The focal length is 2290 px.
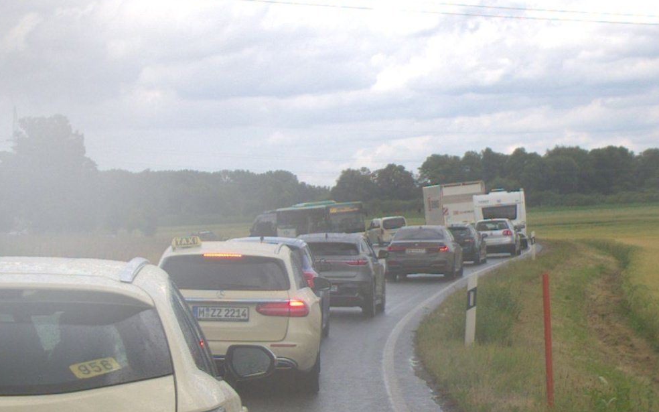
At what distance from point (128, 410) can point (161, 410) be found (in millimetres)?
109

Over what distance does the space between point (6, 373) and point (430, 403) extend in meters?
13.7

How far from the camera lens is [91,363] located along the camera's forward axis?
7.00 meters

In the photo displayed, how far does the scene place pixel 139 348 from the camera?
21.7ft

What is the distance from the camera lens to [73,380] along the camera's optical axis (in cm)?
737

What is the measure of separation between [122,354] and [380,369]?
1904 cm

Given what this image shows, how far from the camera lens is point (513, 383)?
71.9 ft

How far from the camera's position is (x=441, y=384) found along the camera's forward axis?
77.8 ft

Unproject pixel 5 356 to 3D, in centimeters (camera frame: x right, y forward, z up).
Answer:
(-104, 730, -48)

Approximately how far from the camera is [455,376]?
2447cm

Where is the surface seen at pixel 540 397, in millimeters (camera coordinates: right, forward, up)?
(1828, 20046, -1656)

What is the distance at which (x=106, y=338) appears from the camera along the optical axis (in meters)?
7.25

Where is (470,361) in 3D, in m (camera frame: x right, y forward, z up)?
(1.52, 24.88, -1.67)

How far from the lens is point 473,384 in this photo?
22404 mm

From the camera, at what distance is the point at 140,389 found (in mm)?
6620
